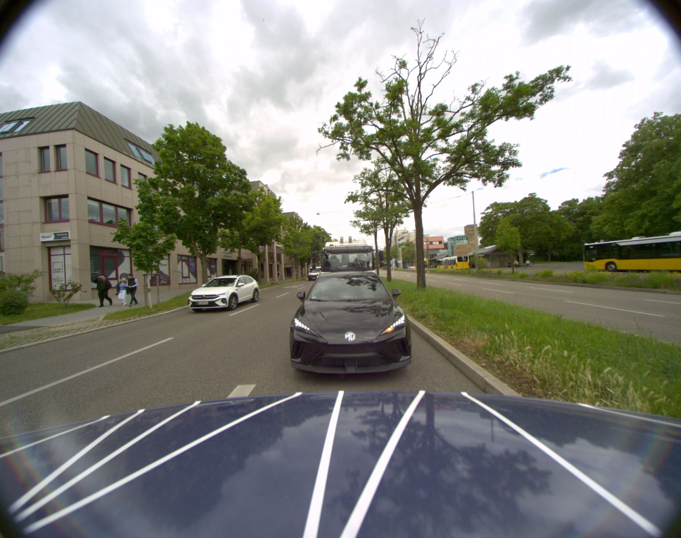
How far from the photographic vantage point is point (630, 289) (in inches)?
495

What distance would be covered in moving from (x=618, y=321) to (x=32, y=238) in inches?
1154

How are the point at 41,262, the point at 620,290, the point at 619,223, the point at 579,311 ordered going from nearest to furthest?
the point at 579,311 < the point at 620,290 < the point at 41,262 < the point at 619,223

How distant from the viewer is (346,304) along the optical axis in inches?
177

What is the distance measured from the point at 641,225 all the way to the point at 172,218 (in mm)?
39832

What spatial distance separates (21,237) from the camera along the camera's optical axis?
1573cm

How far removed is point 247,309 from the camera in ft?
36.5

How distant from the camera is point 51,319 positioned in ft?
34.8

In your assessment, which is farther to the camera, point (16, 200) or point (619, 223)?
point (619, 223)

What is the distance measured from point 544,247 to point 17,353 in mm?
79986

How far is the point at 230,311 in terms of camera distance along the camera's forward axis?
1028 cm

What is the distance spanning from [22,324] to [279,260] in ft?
109

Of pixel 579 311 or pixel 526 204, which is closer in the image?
pixel 579 311

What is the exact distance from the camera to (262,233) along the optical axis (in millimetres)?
23682

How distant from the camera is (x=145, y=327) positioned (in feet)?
26.6

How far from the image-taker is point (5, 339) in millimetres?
7710

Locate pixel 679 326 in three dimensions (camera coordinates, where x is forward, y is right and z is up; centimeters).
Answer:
(582, 823, -134)

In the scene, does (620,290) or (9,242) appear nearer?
(620,290)

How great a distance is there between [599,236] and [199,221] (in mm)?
64037

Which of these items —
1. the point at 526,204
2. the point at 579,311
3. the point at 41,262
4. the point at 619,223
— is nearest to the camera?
the point at 579,311

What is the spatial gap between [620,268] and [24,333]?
126ft

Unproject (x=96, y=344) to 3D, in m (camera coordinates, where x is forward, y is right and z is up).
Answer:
(6.16, -6.31, -1.88)

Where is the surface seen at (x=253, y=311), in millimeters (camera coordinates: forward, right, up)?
(10342, -3810, -1739)
